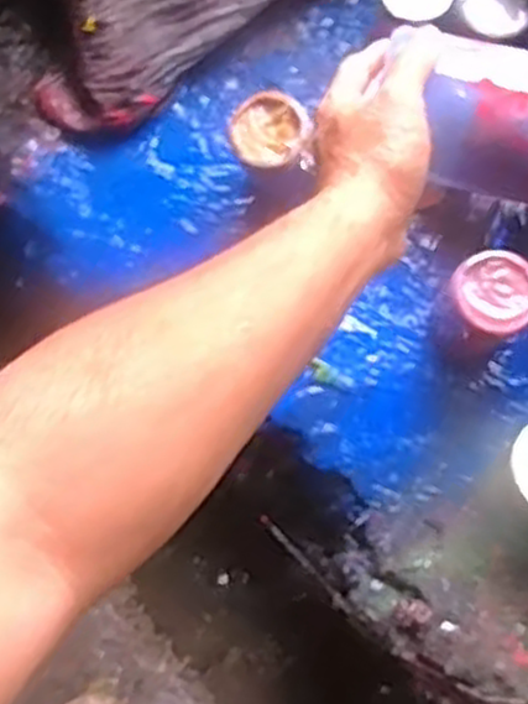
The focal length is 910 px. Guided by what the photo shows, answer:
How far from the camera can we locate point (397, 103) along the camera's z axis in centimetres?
49.9

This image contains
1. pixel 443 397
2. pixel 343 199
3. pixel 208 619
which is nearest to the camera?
pixel 343 199

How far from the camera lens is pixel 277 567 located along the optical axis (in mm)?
1457

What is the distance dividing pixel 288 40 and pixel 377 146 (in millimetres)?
811

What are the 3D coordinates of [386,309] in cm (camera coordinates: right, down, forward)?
(15.8, -5.7, 117.2)

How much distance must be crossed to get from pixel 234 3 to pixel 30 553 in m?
0.95

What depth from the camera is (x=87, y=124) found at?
1195 millimetres

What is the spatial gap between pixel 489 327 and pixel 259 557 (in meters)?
0.64

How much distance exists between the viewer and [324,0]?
123.3 centimetres

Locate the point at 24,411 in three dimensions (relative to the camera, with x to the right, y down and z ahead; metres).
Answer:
(-0.092, 0.021, 0.363)

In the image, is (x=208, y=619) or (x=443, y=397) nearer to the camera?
(x=443, y=397)

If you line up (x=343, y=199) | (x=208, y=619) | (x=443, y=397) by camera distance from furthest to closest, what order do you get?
(x=208, y=619) → (x=443, y=397) → (x=343, y=199)

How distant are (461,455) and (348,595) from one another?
0.749 ft

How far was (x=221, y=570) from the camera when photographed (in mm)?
1487

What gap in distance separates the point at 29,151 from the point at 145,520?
3.077ft

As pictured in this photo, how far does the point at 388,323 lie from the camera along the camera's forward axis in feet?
3.83

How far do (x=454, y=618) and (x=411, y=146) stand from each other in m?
0.76

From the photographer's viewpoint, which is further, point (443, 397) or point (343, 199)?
point (443, 397)

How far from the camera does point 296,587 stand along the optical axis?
1424 mm

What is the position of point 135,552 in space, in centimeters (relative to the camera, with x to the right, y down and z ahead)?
(-5.3, 8.1, 40.3)

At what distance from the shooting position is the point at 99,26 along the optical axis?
44.49 inches

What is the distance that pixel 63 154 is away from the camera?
121.7cm
